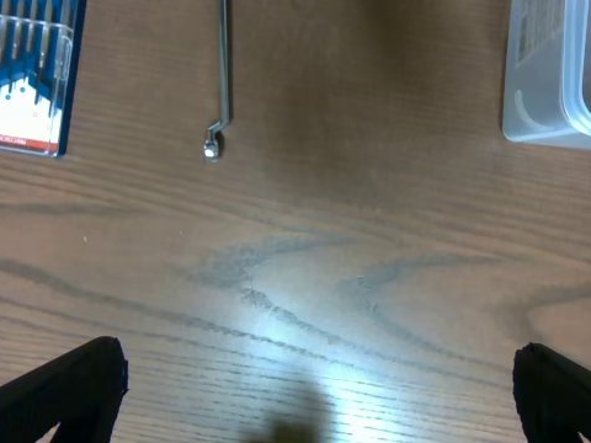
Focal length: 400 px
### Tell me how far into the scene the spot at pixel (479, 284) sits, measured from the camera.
approx. 26.7 cm

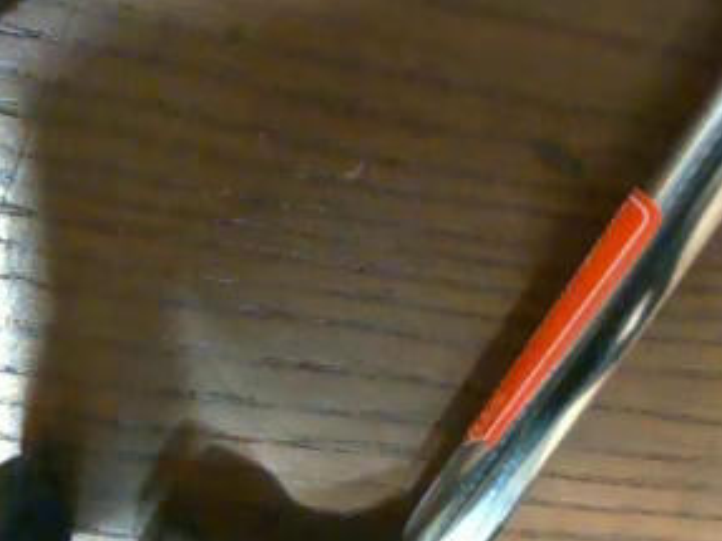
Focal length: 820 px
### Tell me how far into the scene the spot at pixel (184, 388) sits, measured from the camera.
approx. 9.9 cm

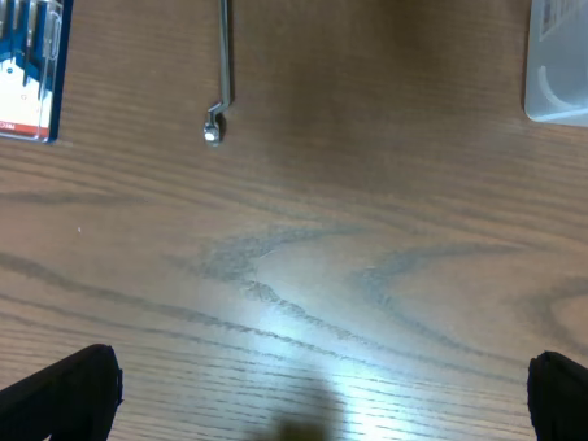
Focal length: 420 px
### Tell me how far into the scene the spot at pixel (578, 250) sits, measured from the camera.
approx. 25.6 cm

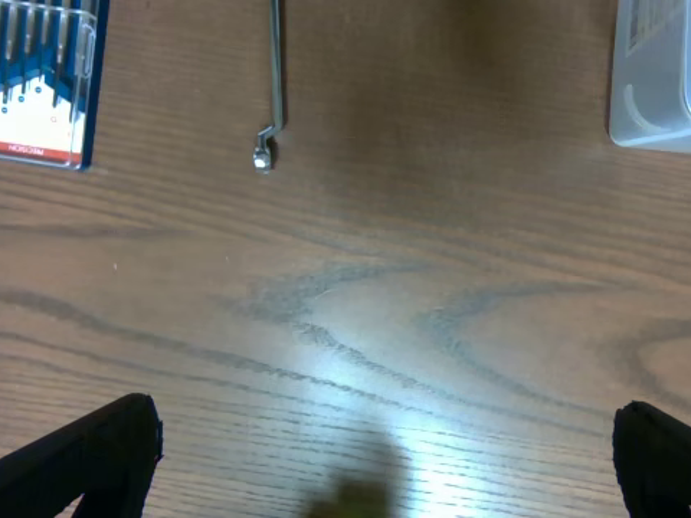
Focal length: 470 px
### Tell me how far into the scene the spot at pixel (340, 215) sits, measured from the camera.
approx. 27.2 cm

